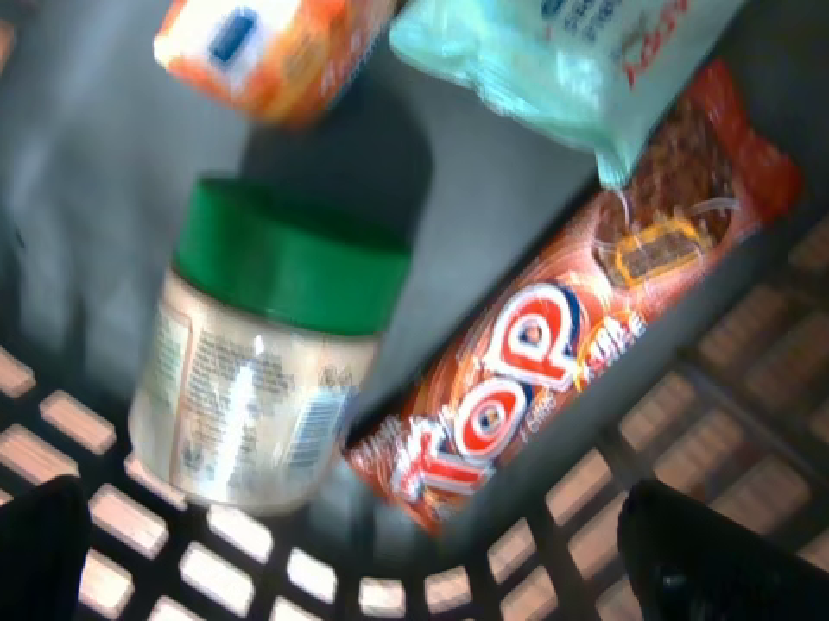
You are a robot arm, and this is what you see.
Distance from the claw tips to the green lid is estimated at 6.1 centimetres.
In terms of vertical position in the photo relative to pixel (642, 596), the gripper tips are further up.
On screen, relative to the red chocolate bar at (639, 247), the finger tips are lower.
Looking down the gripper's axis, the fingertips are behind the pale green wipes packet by 9.6 centimetres.
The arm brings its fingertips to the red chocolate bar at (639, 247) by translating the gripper 9.0 centimetres right, 1.4 centimetres up and 9.2 centimetres forward.
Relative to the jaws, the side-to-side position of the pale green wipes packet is 6.3 centimetres right.
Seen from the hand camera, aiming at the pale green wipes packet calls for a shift up.
